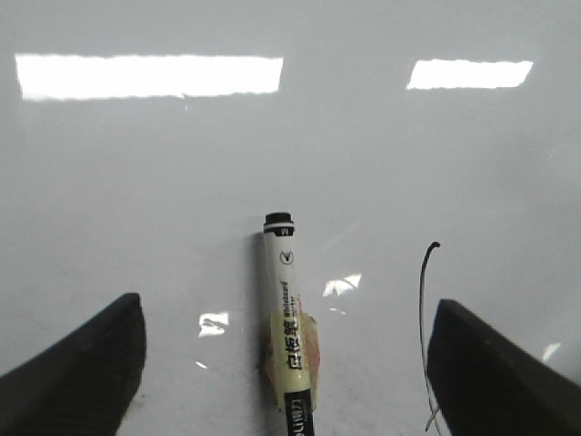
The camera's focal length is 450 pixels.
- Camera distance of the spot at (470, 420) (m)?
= 0.092
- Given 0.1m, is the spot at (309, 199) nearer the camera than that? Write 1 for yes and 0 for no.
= 0
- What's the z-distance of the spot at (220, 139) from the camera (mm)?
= 229
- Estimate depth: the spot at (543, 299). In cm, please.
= 31.6
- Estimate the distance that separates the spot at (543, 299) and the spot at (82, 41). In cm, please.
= 32.1
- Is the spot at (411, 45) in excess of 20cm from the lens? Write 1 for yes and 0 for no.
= 1
